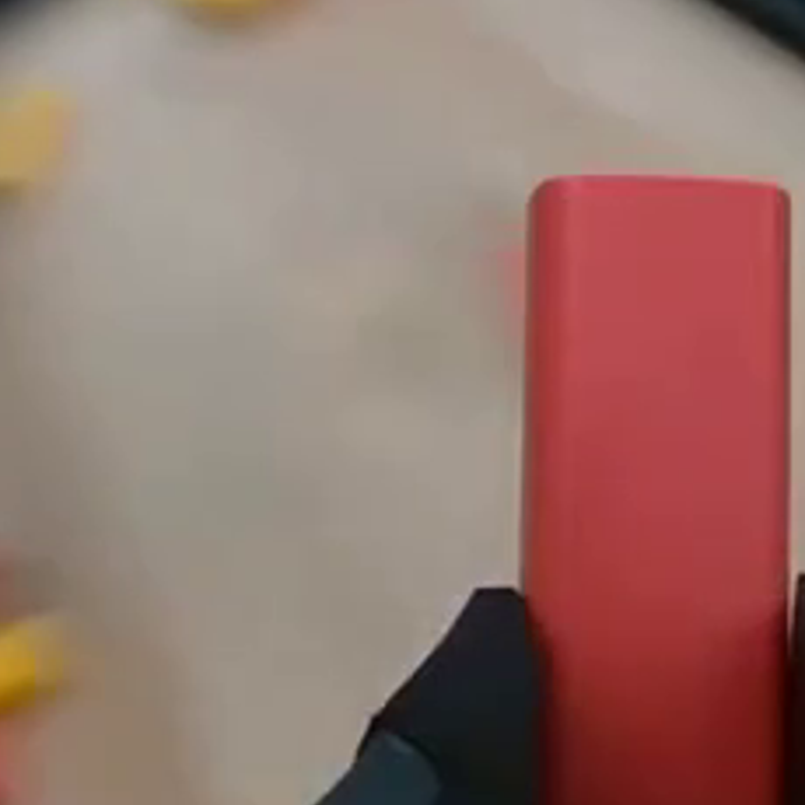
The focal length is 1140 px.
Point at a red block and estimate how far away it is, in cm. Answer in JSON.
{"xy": [659, 250], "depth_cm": 10.0}
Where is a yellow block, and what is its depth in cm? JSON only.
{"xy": [15, 127], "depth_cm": 55.6}
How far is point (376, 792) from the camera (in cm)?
7.2
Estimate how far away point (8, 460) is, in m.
0.43
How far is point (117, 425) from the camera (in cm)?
41.9
